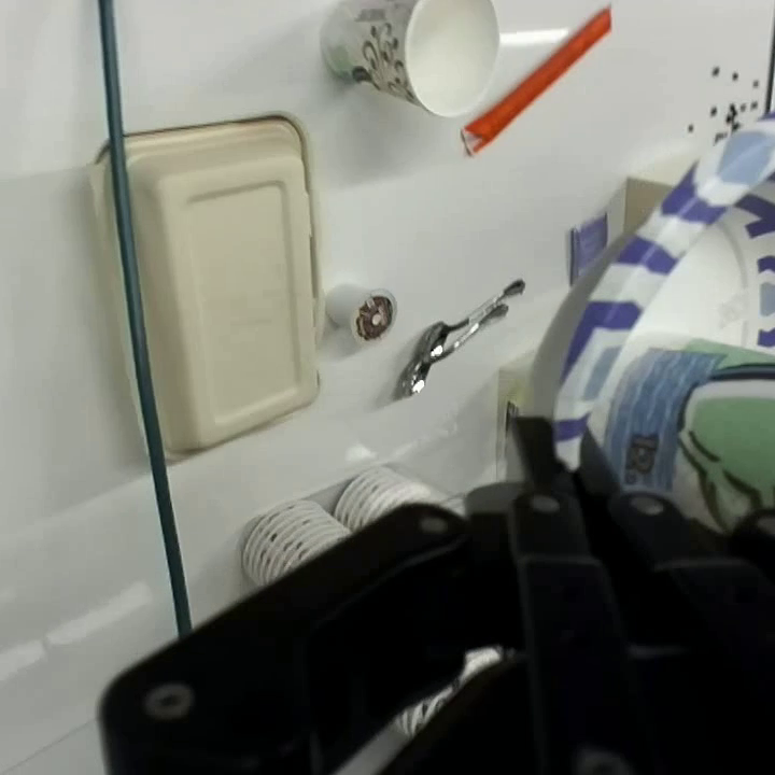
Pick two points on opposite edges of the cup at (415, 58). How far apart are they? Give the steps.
Physical span ~ 12.6 cm
Edge pixels: (324, 58), (495, 58)
Span in pixels = 495 - 324 = 171 px
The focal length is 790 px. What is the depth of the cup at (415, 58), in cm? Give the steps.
Distance = focal length * physical span / span in pixels = 790 * 12.6 / 171 = 58.2 cm
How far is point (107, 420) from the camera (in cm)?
58.3
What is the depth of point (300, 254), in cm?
55.3
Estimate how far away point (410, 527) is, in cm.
11.8
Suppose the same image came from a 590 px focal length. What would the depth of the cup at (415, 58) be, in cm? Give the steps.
Distance = focal length * physical span / span in pixels = 590 * 12.6 / 171 = 43.5 cm
